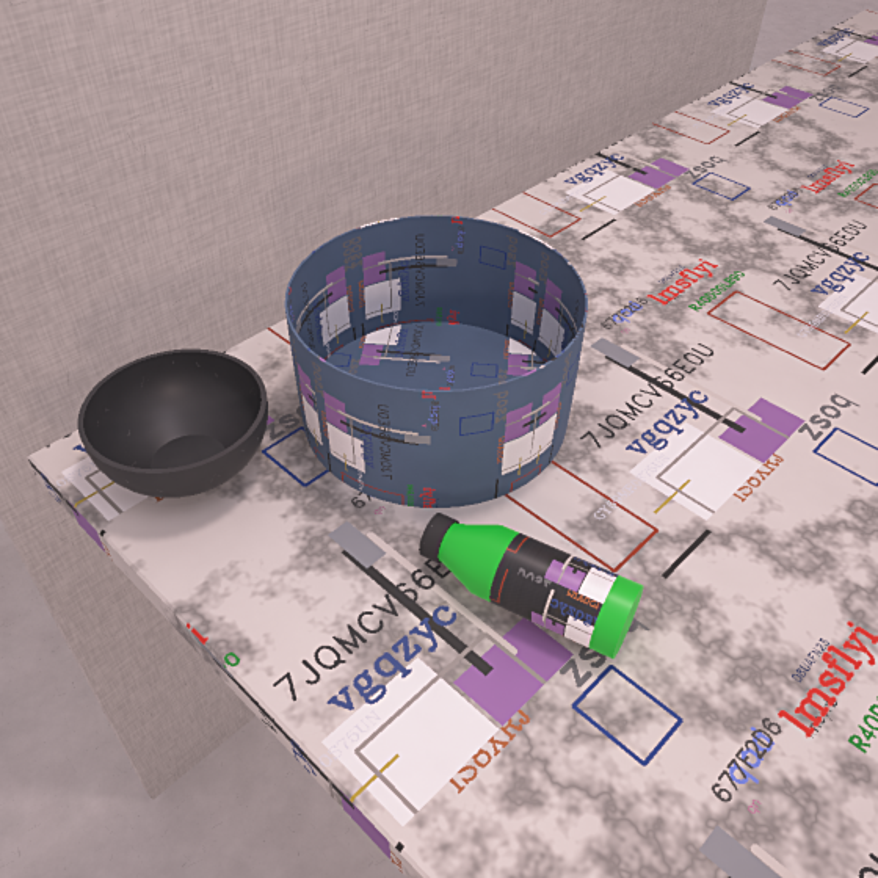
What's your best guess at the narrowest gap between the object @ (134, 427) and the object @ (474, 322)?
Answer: about 0.9 inches
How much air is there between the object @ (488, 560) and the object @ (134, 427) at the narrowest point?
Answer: about 5.2 inches
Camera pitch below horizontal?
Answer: about 44 deg
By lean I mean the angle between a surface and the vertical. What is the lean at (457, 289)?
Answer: about 1 deg
